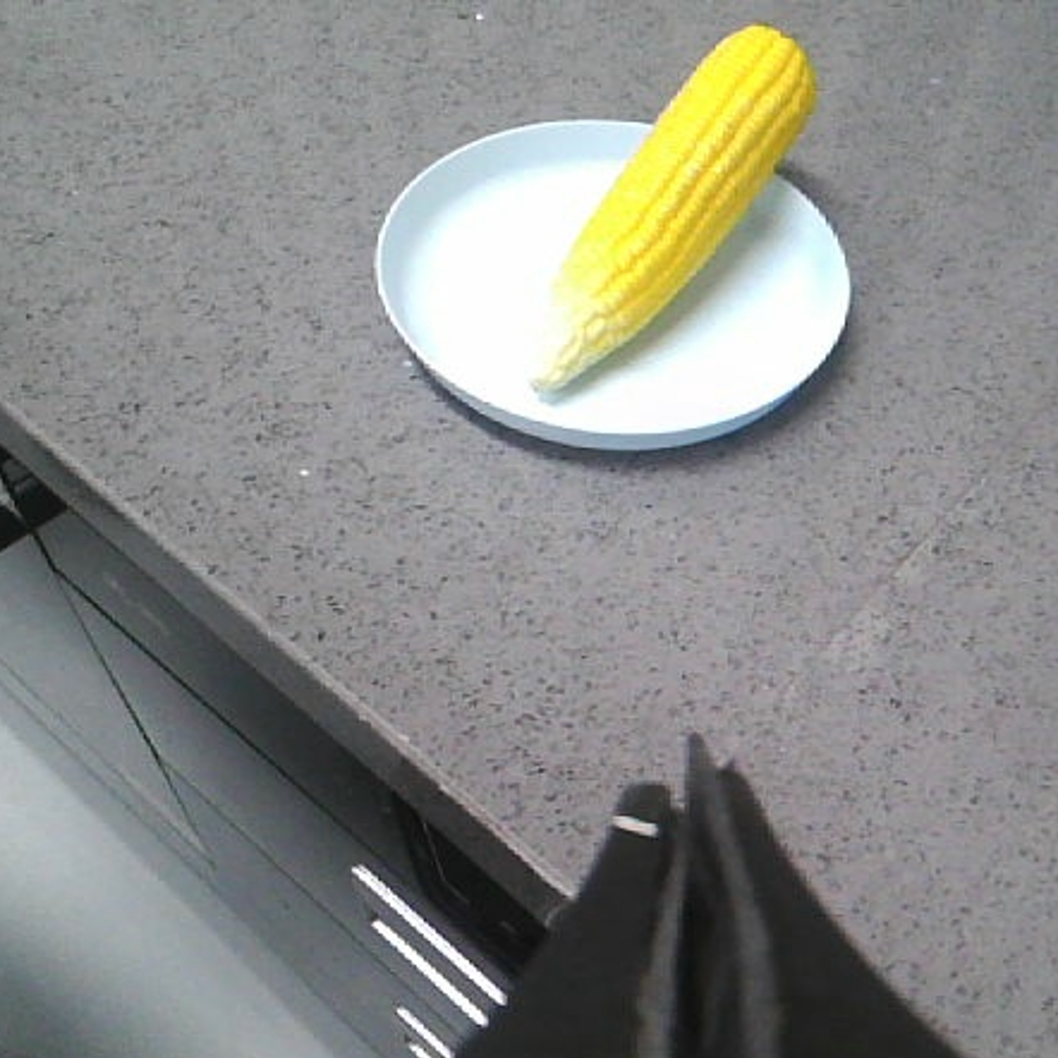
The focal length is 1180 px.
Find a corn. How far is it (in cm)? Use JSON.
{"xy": [685, 190], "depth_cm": 44.5}
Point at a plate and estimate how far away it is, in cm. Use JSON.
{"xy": [477, 233], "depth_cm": 49.0}
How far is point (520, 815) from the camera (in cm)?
34.2
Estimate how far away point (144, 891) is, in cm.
116.8
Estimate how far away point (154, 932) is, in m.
1.146
